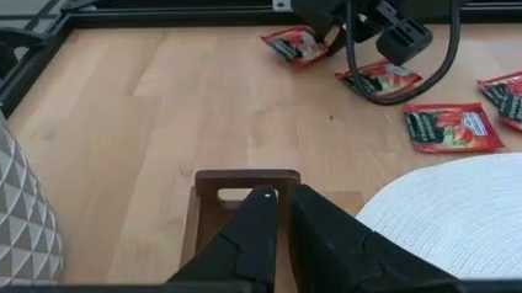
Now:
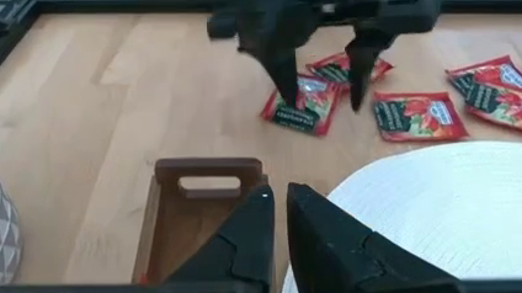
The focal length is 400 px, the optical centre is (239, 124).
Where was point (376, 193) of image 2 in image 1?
[412, 205]
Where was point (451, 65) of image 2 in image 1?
[482, 76]
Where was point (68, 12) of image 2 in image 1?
[99, 27]
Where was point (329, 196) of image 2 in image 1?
[364, 206]
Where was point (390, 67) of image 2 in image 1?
[420, 78]
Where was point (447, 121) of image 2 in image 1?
[481, 132]
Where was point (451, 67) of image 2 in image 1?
[482, 77]
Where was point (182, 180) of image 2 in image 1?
[221, 191]
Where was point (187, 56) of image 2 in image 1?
[217, 68]
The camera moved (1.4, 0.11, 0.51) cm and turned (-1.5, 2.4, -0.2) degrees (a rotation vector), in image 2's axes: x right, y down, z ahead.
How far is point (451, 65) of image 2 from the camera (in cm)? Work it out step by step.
In image 1: (482, 76)
Lens distortion: small
Without the rotation = (482, 76) rotated by (1.5, -2.4, 0.2) degrees = (461, 67)
Parallax in x = 461 - 451 = 10 px
Pixels from centre = 461 - 239 = 222 px
Depth = (focal length · move right - pixels from centre · move ahead) / parallax = (400 · 1.4 - 222 · 0.51) / 10 = (560 - 113.22) / 10 = 446.78 / 10 = 44.7 cm
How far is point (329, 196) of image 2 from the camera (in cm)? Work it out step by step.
In image 1: (364, 206)
Lens distortion: small
Without the rotation = (364, 206) rotated by (1.5, -2.4, 0.2) degrees = (345, 195)
Parallax in x = 345 - 329 = 16 px
Pixels from centre = 345 - 239 = 106 px
Depth = (focal length · move right - pixels from centre · move ahead) / parallax = (400 · 1.4 - 106 · 0.51) / 16 = (560 - 54.06) / 16 = 505.94 / 16 = 31.6 cm
